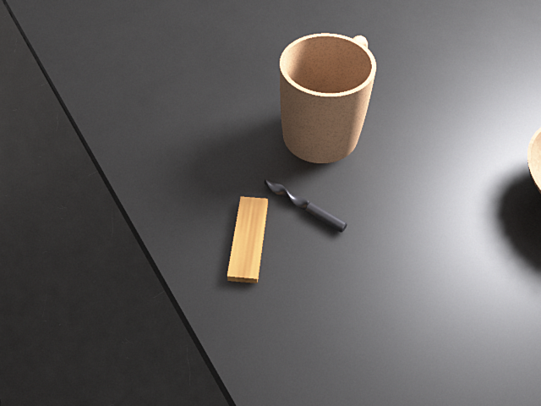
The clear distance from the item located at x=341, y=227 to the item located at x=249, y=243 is 1.0 cm.
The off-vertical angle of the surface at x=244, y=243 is 90 deg.
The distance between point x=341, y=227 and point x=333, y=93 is 9.6 cm.
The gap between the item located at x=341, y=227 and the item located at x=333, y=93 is 3.4 cm.
